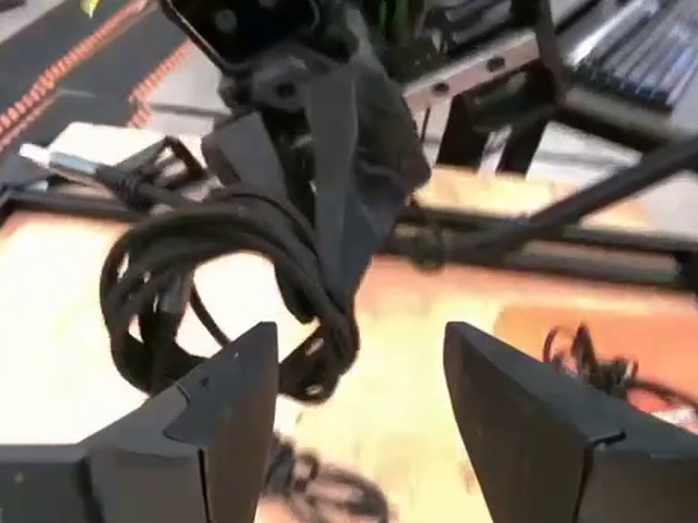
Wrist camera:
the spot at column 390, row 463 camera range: 35.4 cm
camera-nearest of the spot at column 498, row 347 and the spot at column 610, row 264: the spot at column 498, row 347
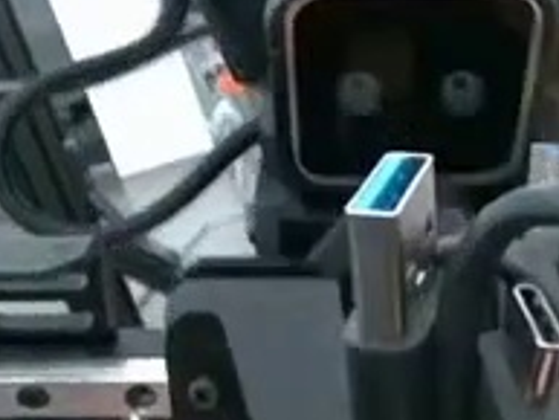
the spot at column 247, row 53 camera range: 22.5 cm
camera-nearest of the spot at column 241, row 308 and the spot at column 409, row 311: the spot at column 409, row 311
